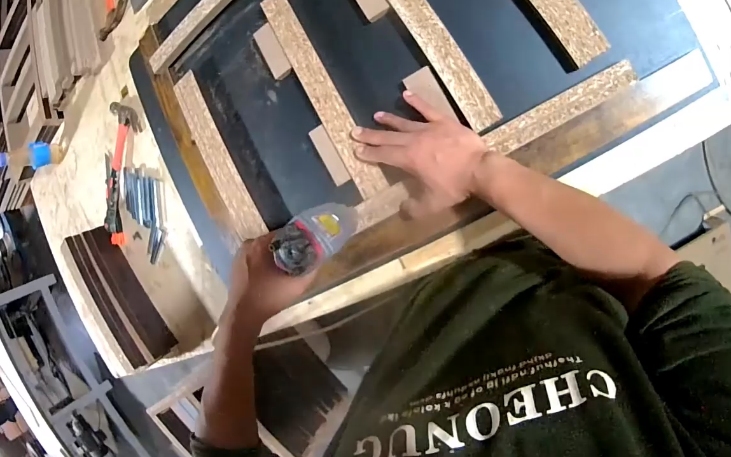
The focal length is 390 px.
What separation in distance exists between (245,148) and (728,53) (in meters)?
0.705

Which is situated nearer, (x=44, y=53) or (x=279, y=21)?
(x=279, y=21)

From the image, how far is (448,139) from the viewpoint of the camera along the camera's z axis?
40.1 cm

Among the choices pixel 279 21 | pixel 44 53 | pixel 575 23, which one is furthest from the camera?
pixel 44 53

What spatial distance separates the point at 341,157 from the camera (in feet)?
1.592

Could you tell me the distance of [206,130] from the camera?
548 millimetres

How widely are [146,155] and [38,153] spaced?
438 millimetres

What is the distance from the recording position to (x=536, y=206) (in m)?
0.337

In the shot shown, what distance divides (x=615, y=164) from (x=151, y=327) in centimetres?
87.2

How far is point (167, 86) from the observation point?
1.851ft

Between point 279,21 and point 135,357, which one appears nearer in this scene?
point 279,21

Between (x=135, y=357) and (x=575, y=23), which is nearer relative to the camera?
(x=575, y=23)

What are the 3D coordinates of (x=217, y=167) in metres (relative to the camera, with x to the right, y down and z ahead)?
(-0.225, -0.089, 0.557)

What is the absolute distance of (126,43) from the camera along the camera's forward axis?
0.631 metres

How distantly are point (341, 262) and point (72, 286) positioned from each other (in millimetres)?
958

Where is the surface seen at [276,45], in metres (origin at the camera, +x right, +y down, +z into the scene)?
(-0.125, -0.244, 0.479)

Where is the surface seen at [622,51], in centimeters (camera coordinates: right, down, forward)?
(29.2, -19.8, 34.0)

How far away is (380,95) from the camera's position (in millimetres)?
456

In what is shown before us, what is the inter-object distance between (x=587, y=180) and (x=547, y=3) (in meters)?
0.221

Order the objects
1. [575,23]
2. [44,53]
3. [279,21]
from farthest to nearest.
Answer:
[44,53], [279,21], [575,23]

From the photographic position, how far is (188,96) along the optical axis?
0.548 metres

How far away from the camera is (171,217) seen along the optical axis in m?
0.680

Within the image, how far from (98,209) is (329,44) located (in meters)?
0.688
